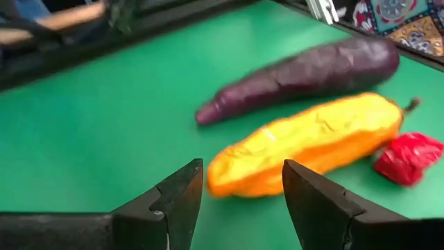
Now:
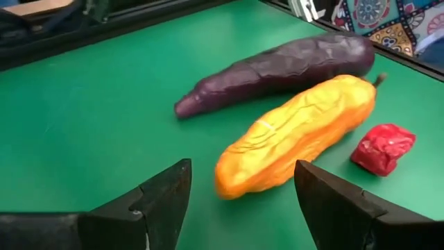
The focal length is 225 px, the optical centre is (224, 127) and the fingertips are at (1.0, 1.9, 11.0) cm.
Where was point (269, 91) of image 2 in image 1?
[289, 98]
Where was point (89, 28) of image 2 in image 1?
[115, 38]
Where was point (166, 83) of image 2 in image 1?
[187, 90]
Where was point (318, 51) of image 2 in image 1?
[339, 58]
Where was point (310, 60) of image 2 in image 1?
[331, 67]
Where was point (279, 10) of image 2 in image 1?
[298, 12]
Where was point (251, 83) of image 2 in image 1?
[270, 92]
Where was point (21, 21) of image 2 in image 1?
[55, 35]
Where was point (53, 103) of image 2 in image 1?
[82, 111]
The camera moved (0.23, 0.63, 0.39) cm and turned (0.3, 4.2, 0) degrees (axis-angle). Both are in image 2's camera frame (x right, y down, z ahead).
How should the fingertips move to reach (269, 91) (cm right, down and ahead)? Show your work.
In image 1: (289, 98)
Lens distortion: small
With the camera's turn undone = (289, 98) rotated by (-0.3, -4.2, 0) degrees = (271, 100)
Disparity in y = 100 - 91 = 9 px, too small to triangulate
Estimated depth ~ 16.9 cm
Right of the camera = (x - centre x) * depth / focal length = (269 - 224) * 16.9 / 225 = 3.4 cm
Down from the camera = (y - centre y) * depth / focal length = (91 - 127) * 16.9 / 225 = -2.7 cm
From the fingertips = (right, down, depth) - fingertips = (3.4, -2.7, 16.9) - (1.0, 1.9, 11.0) = (2.4, -4.6, 5.9) cm
If I closed now, would that point be between the fingertips? no
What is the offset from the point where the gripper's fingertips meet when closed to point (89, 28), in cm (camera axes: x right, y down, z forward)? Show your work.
In image 1: (115, 38)
Lens distortion: small
With the camera's turn undone = (115, 38) rotated by (-0.3, -4.2, 0) degrees = (94, 36)
Disparity in y = 36 - 28 = 8 px, too small to triangulate
Estimated depth ~ 23.0 cm
Right of the camera ~ -13.9 cm
Down from the camera ~ -10.3 cm
From the fingertips = (right, down, depth) - fingertips = (-13.9, -10.3, 23.0) - (1.0, 1.9, 11.0) = (-14.9, -12.2, 12.0) cm
If I closed now, would that point be between the fingertips? no
